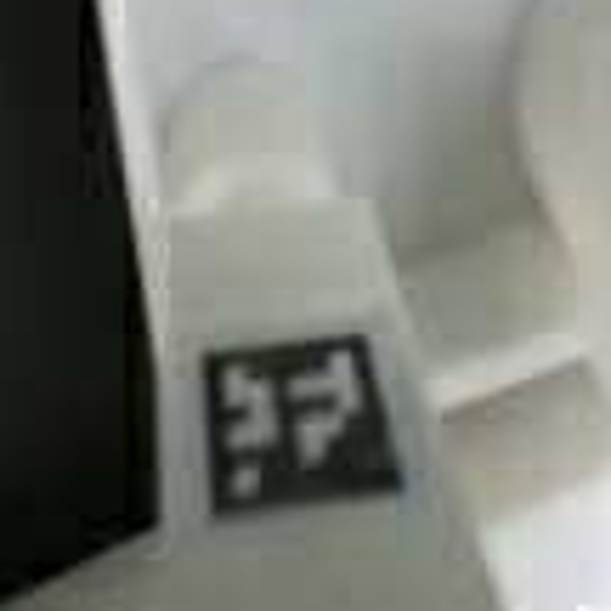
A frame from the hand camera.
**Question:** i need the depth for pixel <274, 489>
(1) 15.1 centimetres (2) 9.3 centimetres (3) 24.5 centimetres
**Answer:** 2

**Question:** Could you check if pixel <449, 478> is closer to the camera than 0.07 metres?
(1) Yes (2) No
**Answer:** 2

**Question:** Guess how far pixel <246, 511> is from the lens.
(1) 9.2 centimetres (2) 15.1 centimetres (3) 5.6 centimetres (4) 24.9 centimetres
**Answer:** 1

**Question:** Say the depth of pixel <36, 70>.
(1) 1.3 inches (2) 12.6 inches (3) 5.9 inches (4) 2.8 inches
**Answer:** 3

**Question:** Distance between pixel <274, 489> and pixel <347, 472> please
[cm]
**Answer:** 0.8 centimetres.

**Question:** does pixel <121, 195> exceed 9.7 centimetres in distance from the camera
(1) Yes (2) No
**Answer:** 1

